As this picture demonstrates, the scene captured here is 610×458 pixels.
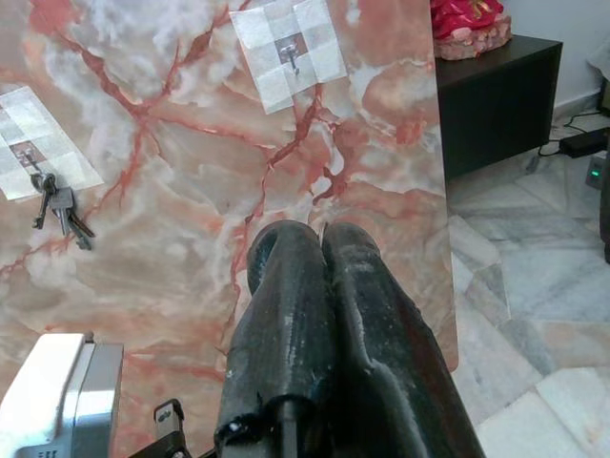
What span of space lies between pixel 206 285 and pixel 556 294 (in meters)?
1.003

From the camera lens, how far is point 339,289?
0.225 feet

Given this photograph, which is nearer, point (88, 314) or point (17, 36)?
point (17, 36)

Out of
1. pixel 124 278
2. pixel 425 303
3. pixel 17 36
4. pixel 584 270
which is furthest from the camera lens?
pixel 584 270

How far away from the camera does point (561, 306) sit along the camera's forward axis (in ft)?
3.394

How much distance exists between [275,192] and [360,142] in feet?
0.410

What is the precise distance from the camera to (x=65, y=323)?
0.514m

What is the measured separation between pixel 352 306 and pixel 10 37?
1.439 feet

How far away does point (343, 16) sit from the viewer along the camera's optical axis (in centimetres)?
40.9

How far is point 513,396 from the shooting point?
2.989 ft

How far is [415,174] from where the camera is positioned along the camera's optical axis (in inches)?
20.68

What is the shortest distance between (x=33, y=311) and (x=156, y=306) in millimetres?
150

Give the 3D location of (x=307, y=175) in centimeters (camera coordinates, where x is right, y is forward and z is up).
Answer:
(0.4, 48.9, 6.0)

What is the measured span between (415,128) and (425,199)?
11.1 cm

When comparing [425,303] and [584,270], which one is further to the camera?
[584,270]

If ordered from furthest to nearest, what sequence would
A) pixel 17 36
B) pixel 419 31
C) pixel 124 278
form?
pixel 124 278 > pixel 419 31 > pixel 17 36

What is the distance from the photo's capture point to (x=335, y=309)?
6.6 centimetres

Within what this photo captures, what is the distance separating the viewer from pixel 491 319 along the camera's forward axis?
1.065 metres

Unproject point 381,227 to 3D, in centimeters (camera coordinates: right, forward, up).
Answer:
(11.3, 55.7, -0.8)

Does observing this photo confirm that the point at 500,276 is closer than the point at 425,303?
No

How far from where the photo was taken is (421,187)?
1.769 ft

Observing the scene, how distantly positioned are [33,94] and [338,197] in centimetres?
35.6

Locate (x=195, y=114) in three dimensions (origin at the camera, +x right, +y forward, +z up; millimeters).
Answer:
(-120, 421, 119)
